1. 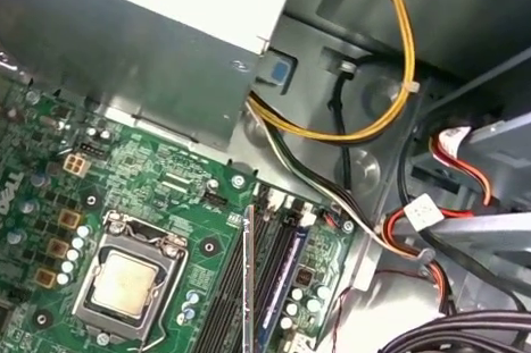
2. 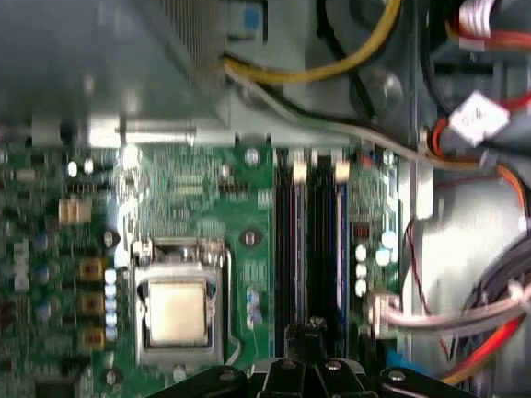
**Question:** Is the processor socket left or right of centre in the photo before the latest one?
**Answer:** left

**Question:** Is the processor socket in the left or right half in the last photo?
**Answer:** left

